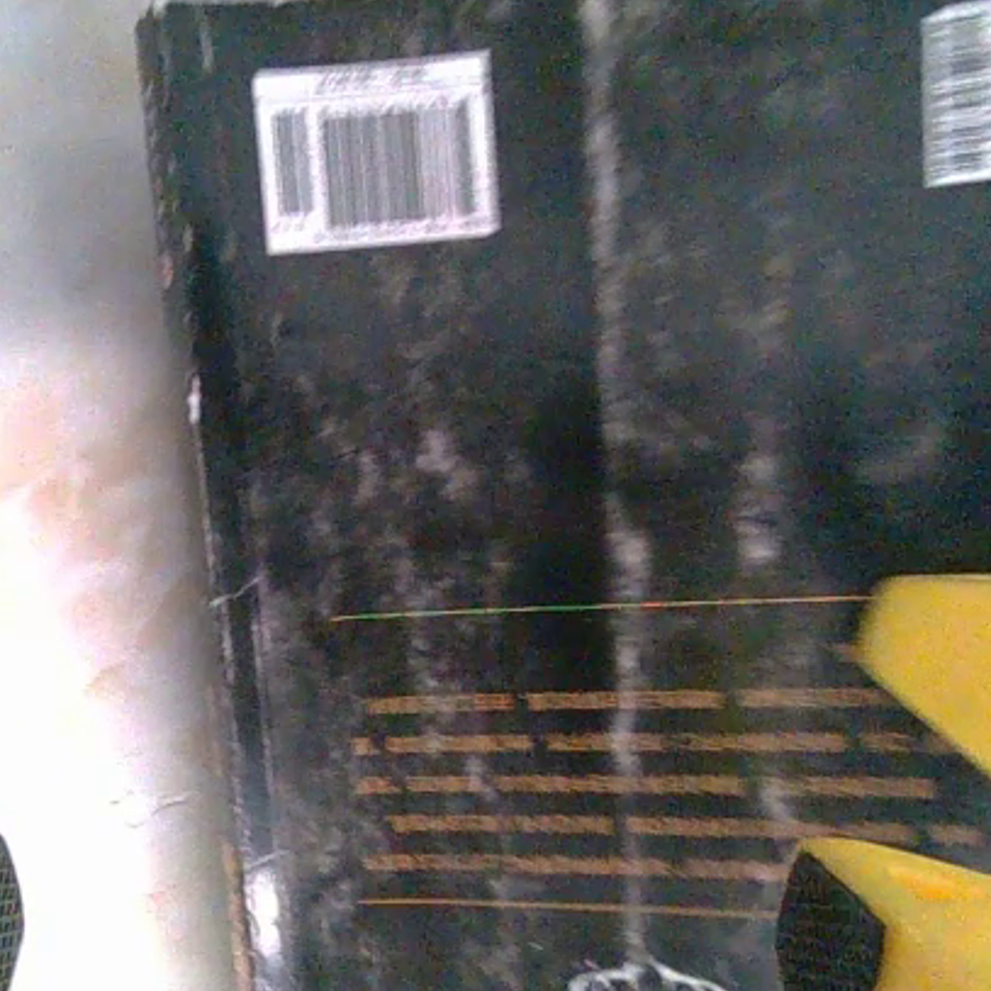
Suppose each object is pasted where the other one was. Is the dark book now to the left or right of the white barcode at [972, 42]?
Right
Which thirds line would the dark book have to cross the centre of the frame to reach: left or right?
Left
If you cropped rows off the top of the photo one at a time, which of the white barcode or the dark book would disappear first?
The white barcode
